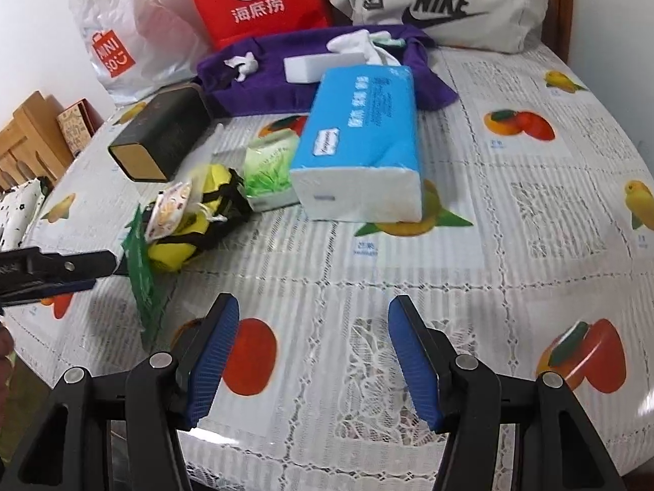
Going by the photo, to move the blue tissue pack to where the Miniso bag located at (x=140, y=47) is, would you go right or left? left
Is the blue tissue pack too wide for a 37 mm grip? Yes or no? Yes.
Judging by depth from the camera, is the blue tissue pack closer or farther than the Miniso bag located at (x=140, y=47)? closer
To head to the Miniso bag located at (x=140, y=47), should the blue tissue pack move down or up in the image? up
